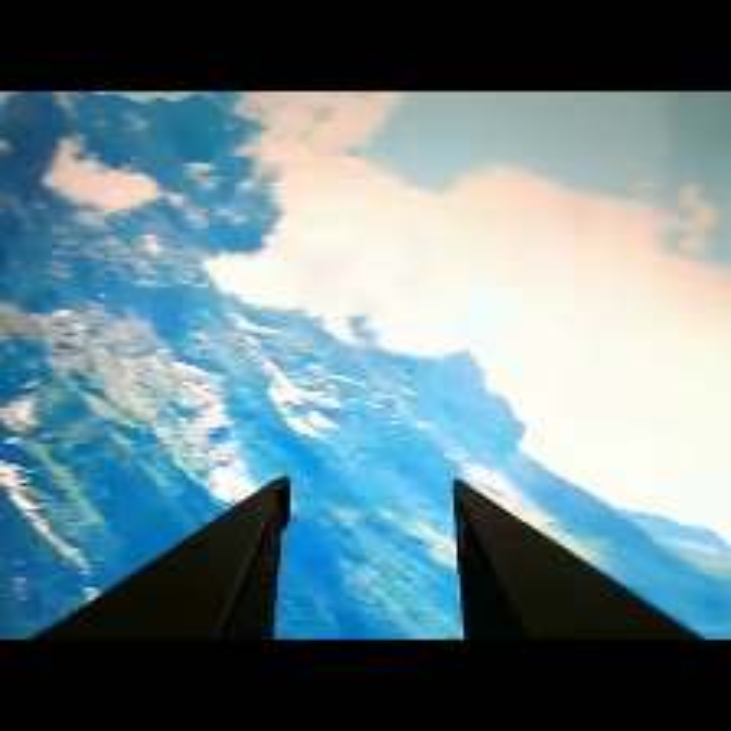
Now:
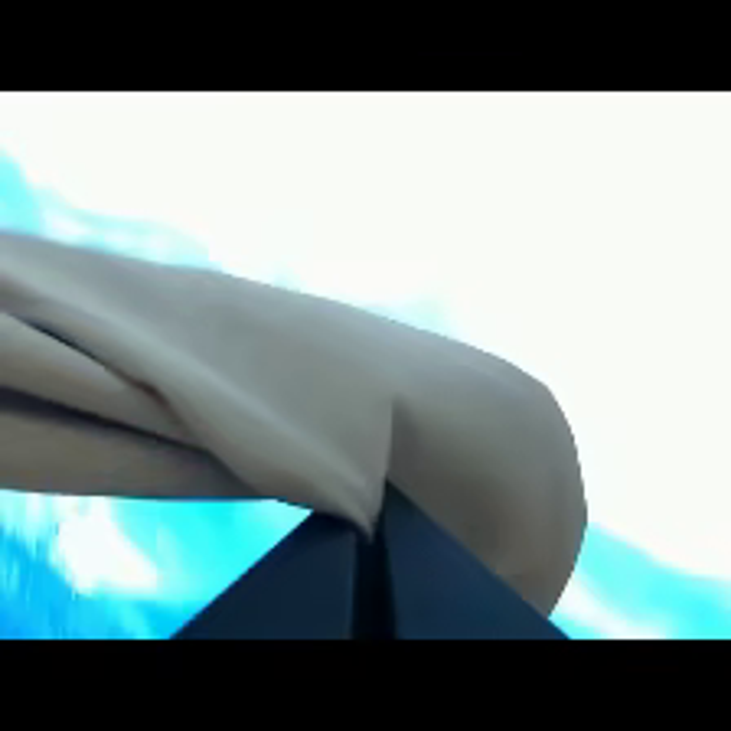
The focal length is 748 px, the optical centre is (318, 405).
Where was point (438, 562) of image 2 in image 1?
on the gripper
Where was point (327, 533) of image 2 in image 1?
on the gripper
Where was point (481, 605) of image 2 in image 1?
on the gripper
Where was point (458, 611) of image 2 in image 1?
on the gripper
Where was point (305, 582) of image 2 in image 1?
on the gripper
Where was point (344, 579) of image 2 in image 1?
on the gripper
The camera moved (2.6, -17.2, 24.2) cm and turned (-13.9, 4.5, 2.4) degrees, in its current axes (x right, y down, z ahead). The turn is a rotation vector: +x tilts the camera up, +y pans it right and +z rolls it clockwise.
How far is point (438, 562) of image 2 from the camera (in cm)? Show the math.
Same point in image 1: it moves with the camera, so can't triangulate
Estimated depth ≈ 12.3 cm
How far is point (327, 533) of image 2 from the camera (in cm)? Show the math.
Same point in image 1: it moves with the camera, so can't triangulate
Estimated depth ≈ 13.5 cm
